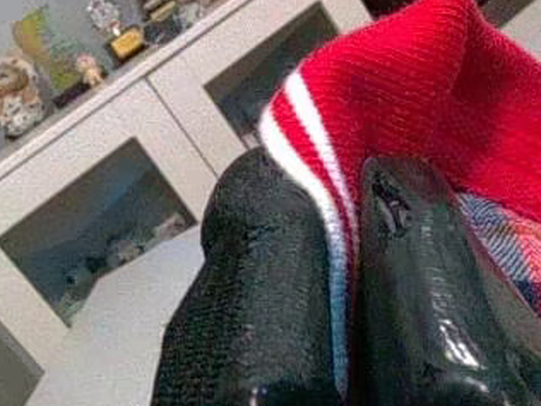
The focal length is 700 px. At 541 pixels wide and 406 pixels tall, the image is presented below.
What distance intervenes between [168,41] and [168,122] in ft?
0.438

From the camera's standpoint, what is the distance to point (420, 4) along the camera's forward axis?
10.5cm

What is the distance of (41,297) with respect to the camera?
1.051 meters

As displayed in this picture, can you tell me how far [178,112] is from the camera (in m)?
1.083

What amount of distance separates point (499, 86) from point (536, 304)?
0.037m

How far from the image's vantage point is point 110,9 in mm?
1342

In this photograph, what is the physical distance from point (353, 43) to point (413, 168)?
23mm

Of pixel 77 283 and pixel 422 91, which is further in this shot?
pixel 77 283

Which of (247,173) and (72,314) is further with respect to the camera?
(72,314)

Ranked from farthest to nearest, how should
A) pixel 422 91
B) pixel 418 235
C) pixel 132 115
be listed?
pixel 132 115 → pixel 422 91 → pixel 418 235

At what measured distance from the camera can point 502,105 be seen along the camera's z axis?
4.56 inches

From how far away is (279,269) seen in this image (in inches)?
2.64

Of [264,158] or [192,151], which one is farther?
[192,151]

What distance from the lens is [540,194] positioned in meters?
0.119

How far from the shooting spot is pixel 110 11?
134.2cm

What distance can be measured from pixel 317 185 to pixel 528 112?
58 mm

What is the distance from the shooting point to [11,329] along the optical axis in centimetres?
104.0

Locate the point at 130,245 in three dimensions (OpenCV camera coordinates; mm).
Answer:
(-246, 74, 1235)

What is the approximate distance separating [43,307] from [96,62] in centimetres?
50.8

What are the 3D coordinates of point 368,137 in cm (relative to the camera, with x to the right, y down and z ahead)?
(1.3, -0.9, 9.1)

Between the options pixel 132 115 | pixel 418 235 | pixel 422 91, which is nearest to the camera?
pixel 418 235

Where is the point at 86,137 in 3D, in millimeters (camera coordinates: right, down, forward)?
(-277, -99, 1038)
